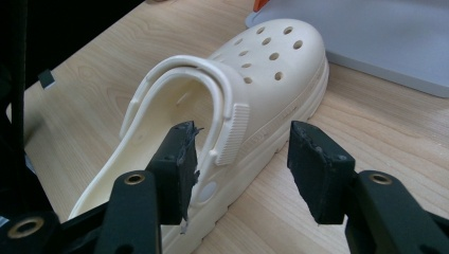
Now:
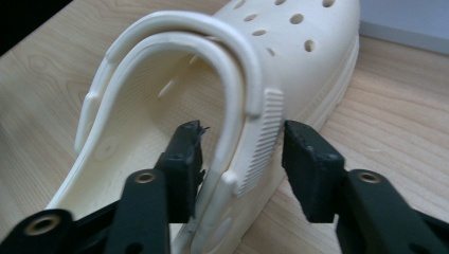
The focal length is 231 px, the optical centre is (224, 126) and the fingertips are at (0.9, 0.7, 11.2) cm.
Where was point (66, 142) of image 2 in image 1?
[104, 133]
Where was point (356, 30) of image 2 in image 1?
[321, 64]
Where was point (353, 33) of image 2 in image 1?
[315, 67]
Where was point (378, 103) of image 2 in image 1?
[341, 118]
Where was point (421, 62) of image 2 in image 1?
[379, 89]
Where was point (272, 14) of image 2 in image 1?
[258, 51]
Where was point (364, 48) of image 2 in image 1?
[338, 75]
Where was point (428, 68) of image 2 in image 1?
[383, 93]
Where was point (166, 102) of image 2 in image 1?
[182, 108]
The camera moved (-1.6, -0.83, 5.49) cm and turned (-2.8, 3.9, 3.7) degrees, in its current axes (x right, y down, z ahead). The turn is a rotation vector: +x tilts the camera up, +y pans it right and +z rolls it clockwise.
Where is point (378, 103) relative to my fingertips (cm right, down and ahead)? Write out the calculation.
Same point in image 1: (341, 118)
Lens distortion: small
Without the rotation = (341, 118) rotated by (2.8, -3.9, -3.7) degrees = (321, 100)
Shift in x = 321 - 378 = -57 px
Pixels from centre = 321 - 224 = 97 px
Depth = (focal length * move right - pixels from centre * move ahead) / shift = (231 * (-1.6) - 97 * 5.49) / (-57) = (-369.6 - 532.53) / (-57) = -902.13 / (-57) = 15.8 cm
Right of the camera: about 10.7 cm
Down from the camera: about -1.6 cm
Offset = (right, down, depth) - fingertips = (10.7, -1.6, 15.8) - (0.9, 0.7, 11.2) = (9.8, -2.3, 4.6) cm
Between the fingers? no
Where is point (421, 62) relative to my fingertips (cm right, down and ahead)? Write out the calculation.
Same point in image 1: (379, 89)
Lens distortion: small
Without the rotation = (379, 89) rotated by (2.8, -3.9, -3.7) degrees = (356, 70)
Shift in x = 356 - 421 = -65 px
Pixels from centre = 356 - 224 = 132 px
Depth = (focal length * move right - pixels from centre * move ahead) / shift = (231 * (-1.6) - 132 * 5.49) / (-65) = (-369.6 - 724.68) / (-65) = -1094.28 / (-65) = 16.8 cm
Right of the camera: about 14.5 cm
Down from the camera: about -4.7 cm
Offset = (right, down, depth) - fingertips = (14.5, -4.7, 16.8) - (0.9, 0.7, 11.2) = (13.6, -5.4, 5.6) cm
Between the fingers? no
